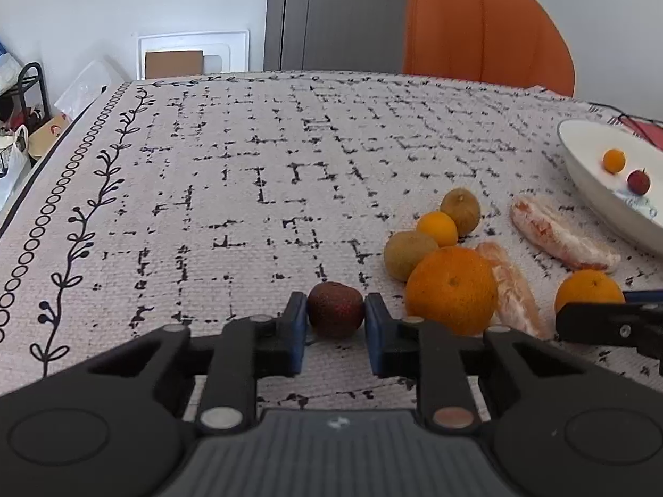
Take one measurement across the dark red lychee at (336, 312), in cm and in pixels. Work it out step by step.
True size ≈ 2.3 cm
Endpoints: (336, 282), (336, 340)
Size in the image = 340 - 282 = 58 px
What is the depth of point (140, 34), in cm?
135.6
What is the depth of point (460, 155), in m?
0.308
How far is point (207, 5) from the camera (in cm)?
137.2
